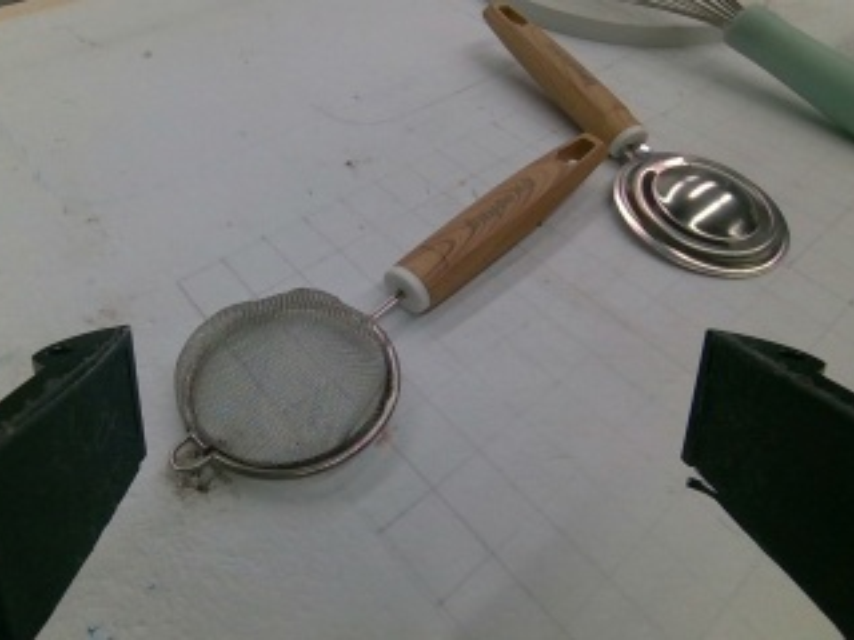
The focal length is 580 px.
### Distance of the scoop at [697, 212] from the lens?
9.6 inches.

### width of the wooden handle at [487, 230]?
0.8 inches.

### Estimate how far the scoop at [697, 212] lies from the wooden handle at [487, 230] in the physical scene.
4.0 inches.

